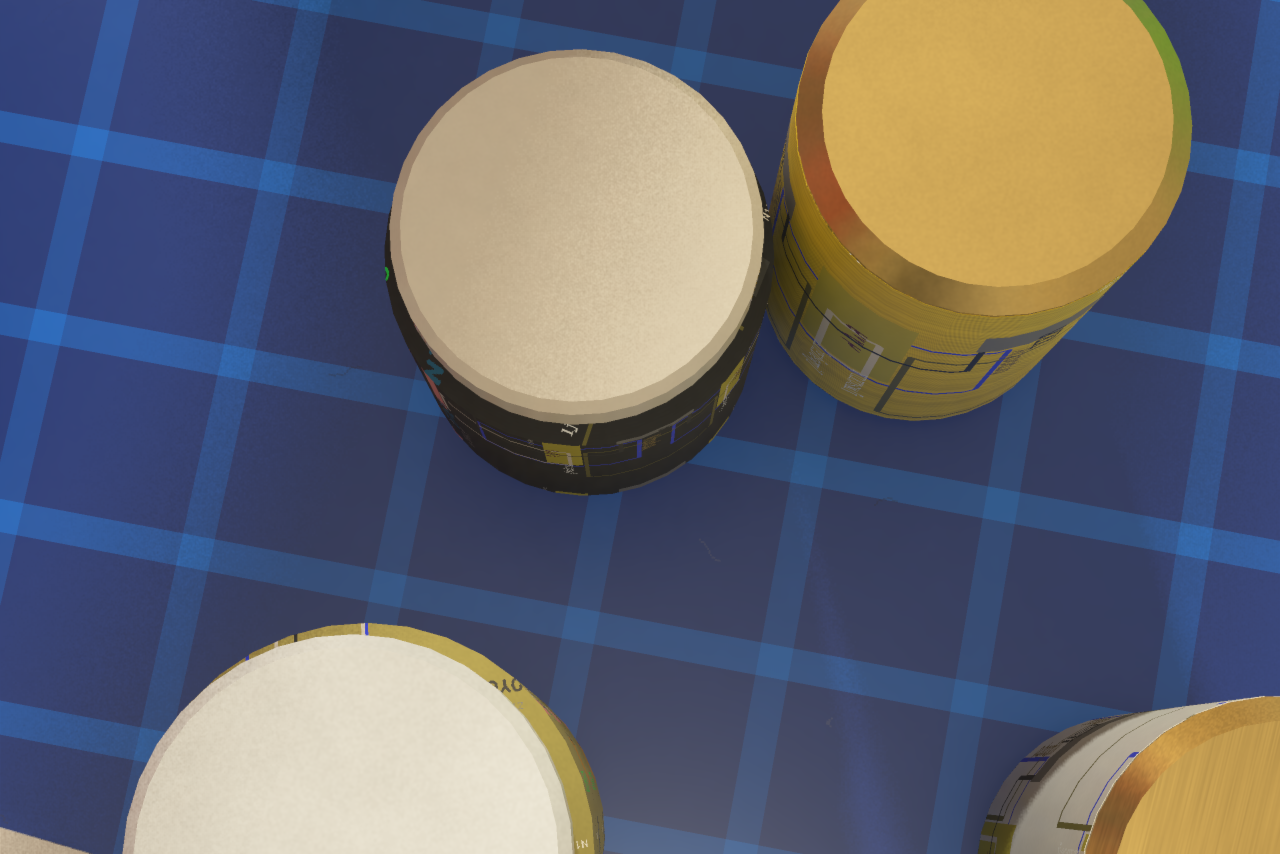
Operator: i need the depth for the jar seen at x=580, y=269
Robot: 40 cm.
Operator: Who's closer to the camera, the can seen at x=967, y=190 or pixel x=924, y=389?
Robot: The can seen at x=967, y=190.
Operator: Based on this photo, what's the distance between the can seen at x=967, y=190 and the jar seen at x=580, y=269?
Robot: 7 cm.
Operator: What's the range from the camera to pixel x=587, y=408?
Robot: 40 cm.
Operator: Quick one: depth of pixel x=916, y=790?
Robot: 49 cm.
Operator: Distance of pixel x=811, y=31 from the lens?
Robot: 51 cm.
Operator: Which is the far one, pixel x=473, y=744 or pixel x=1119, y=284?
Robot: Pixel x=1119, y=284.
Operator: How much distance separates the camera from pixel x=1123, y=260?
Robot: 38 cm.
